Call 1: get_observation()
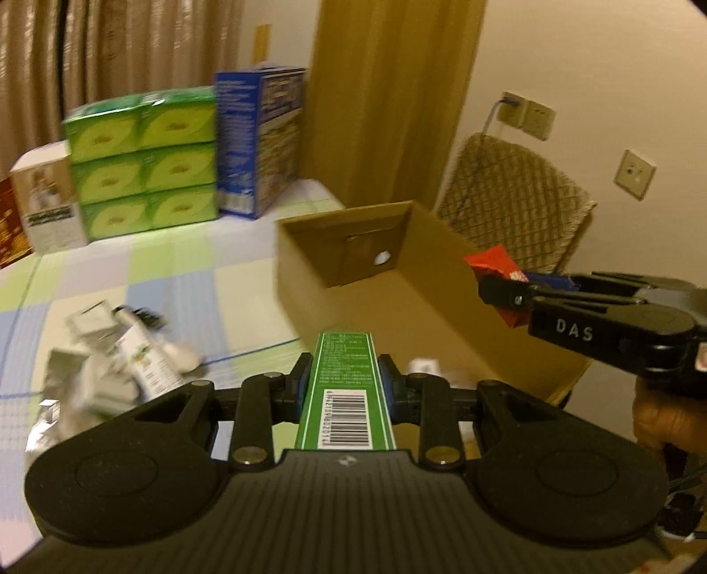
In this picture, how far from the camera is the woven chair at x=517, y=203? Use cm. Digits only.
74.7
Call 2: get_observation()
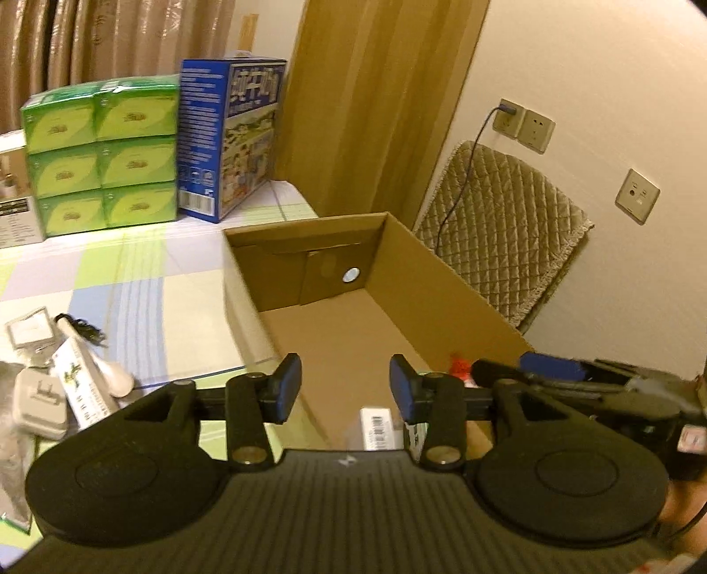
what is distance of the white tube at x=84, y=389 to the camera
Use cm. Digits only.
23.2
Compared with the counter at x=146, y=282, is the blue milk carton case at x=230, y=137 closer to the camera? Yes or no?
No
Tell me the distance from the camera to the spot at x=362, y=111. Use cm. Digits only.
70.5
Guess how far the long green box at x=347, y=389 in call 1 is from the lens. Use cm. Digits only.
10.6
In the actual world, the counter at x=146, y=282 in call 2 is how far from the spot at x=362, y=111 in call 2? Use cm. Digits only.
59.5
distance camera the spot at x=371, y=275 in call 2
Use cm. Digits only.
47.5
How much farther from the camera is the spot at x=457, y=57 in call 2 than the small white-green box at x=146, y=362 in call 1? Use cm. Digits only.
39.9
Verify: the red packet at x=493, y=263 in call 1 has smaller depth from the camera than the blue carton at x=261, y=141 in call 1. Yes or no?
Yes
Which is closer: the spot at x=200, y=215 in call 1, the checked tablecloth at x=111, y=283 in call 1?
checked tablecloth at x=111, y=283 in call 1
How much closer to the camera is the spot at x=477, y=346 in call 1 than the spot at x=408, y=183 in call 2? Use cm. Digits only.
51.7
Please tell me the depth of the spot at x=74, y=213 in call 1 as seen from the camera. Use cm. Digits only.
42.8
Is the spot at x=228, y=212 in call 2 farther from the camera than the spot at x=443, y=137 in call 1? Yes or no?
No
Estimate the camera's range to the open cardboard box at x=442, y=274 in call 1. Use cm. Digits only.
46.0
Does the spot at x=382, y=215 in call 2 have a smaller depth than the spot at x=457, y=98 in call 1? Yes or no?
Yes
